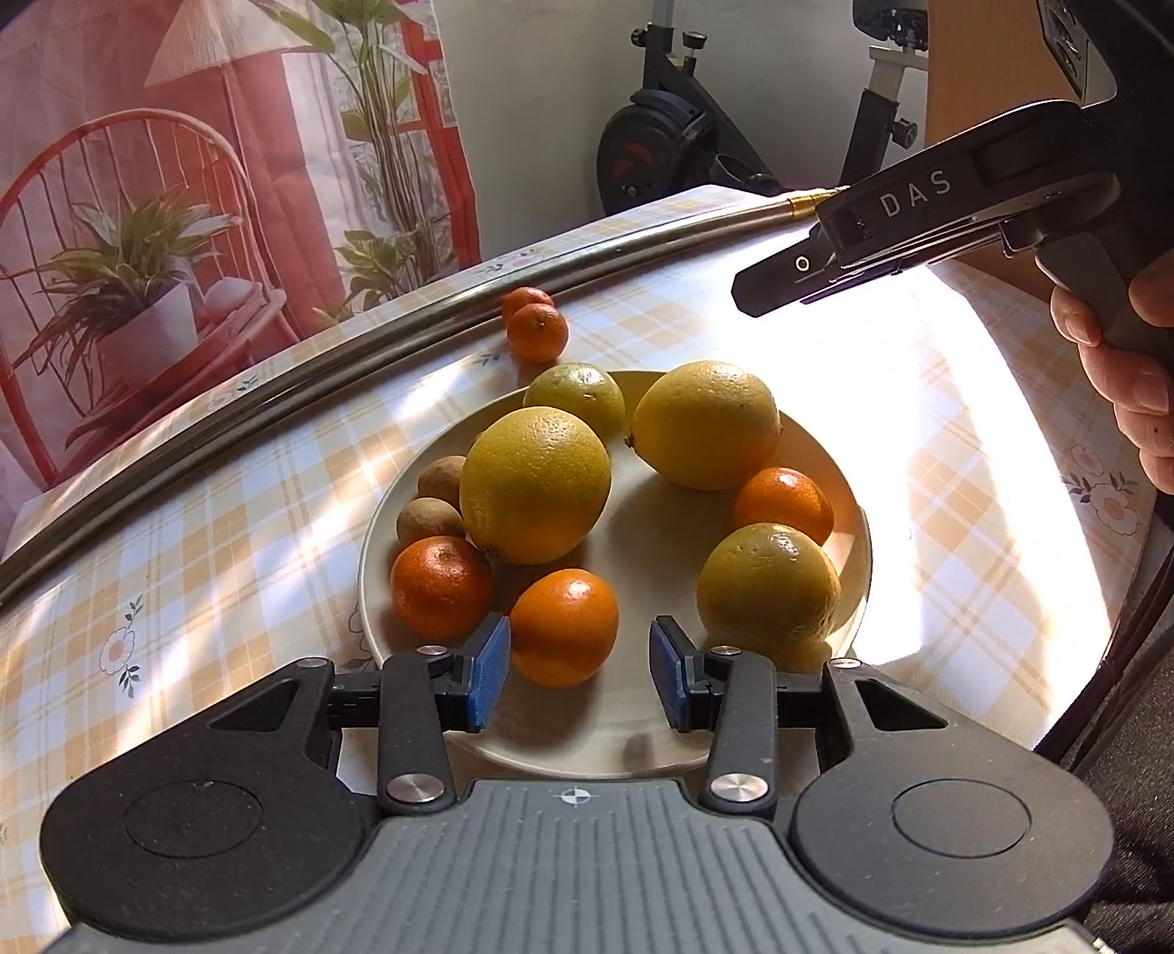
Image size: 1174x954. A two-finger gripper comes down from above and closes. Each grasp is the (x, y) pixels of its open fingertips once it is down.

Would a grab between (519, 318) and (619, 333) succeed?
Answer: No

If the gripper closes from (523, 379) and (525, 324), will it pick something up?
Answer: Yes

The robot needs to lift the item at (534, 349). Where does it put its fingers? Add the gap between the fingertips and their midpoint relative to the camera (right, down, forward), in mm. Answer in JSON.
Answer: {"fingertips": [[500, 355], [578, 338]], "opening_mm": 50, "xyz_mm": [-23, -95, 338]}

